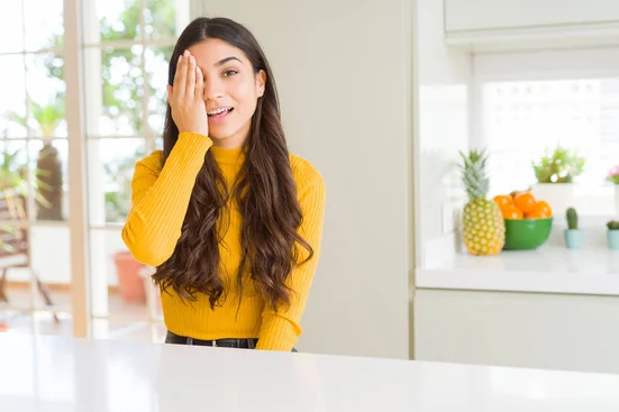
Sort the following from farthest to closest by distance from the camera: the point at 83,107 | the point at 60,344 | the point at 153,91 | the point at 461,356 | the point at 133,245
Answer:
1. the point at 153,91
2. the point at 83,107
3. the point at 461,356
4. the point at 133,245
5. the point at 60,344

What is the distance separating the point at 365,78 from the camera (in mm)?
2342

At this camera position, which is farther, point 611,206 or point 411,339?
point 611,206

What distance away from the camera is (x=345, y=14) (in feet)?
7.70

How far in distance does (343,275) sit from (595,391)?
5.03 ft

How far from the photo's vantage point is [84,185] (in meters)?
2.87

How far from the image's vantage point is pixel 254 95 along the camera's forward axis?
5.53 feet

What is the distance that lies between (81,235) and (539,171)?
180cm

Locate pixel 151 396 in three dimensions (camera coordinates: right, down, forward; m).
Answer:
(-0.19, 0.22, 0.90)

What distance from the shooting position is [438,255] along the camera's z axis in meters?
2.51

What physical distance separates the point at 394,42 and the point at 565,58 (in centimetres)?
101

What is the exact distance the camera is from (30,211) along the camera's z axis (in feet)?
11.0

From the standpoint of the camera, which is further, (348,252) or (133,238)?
(348,252)

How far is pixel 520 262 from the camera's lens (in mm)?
2498

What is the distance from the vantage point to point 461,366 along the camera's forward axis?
996 millimetres

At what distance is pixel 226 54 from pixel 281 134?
22cm

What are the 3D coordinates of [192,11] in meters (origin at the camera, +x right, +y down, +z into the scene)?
(-0.38, -0.64, 2.52)

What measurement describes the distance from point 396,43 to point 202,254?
1.02m

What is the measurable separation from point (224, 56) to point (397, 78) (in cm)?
81

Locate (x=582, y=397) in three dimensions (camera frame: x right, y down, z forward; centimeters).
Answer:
(31, 22, 86)

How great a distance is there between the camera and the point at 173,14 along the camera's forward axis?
30.3 ft

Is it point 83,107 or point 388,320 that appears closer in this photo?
point 388,320

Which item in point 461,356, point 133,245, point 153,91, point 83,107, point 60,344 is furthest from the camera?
point 153,91
